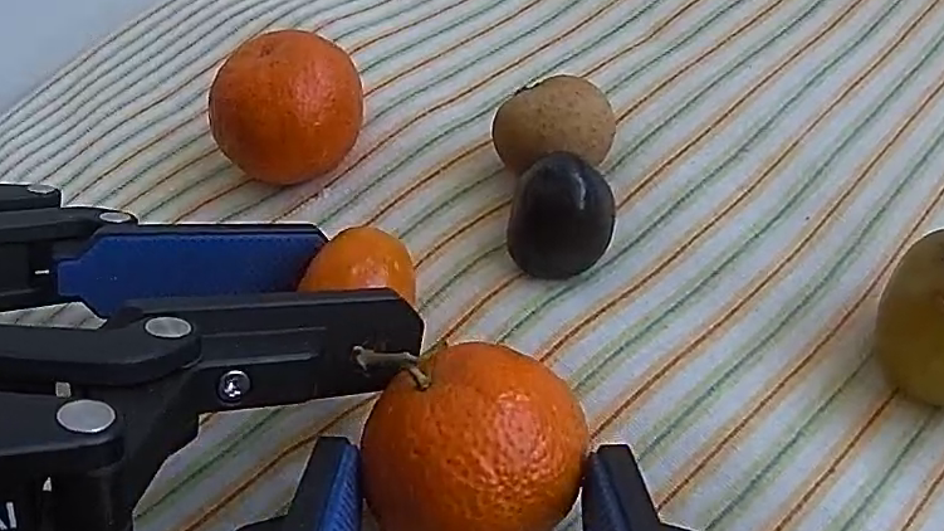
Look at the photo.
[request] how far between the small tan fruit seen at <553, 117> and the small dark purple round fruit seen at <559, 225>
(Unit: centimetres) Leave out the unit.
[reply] 2.8
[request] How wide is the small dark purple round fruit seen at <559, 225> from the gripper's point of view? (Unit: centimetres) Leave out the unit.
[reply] 2.2
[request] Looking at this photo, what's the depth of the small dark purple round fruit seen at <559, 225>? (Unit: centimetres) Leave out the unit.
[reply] 15.7
